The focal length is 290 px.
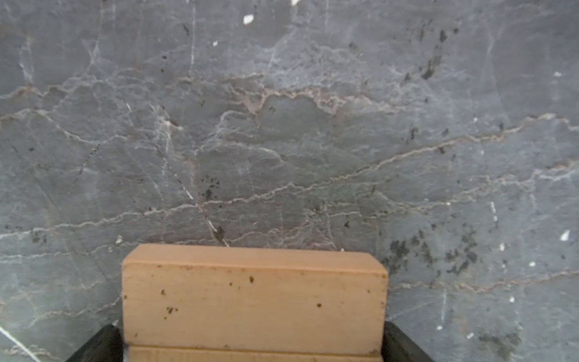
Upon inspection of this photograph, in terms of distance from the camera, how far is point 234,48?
0.279 feet

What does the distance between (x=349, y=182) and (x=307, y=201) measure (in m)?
0.014

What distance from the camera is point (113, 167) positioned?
0.275ft

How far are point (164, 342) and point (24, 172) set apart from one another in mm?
68

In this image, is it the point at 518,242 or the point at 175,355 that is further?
the point at 518,242

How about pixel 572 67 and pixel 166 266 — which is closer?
pixel 166 266

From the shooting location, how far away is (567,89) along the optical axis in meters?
0.100

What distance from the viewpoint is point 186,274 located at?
0.076 meters

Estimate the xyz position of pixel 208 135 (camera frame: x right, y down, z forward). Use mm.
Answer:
(-26, -14, 87)

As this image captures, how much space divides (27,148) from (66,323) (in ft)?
0.186

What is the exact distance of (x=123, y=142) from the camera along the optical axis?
83mm

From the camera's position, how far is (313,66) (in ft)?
0.292

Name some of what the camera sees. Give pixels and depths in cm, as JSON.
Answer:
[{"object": "table", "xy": [192, 117], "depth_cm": 8.6}]

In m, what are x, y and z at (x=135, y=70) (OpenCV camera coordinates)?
(-0.047, -0.032, 0.082)

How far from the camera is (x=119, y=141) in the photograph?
0.083m

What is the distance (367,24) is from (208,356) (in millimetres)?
103

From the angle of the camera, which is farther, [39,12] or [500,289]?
[500,289]

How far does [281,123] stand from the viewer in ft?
0.294
